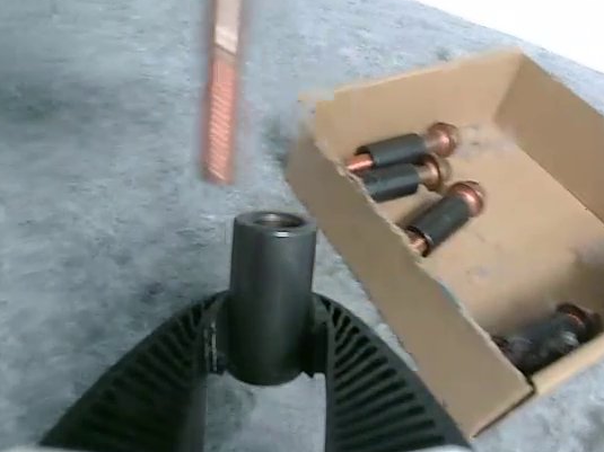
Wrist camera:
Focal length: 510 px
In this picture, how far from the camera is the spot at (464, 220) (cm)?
~25.9 cm
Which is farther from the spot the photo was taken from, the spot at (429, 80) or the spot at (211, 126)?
the spot at (429, 80)
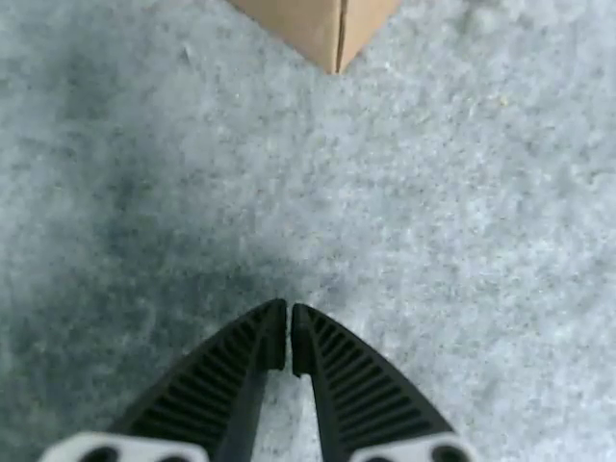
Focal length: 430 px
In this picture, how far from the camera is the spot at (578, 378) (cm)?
~13.8 cm
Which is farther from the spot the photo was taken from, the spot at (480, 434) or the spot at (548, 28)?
the spot at (548, 28)
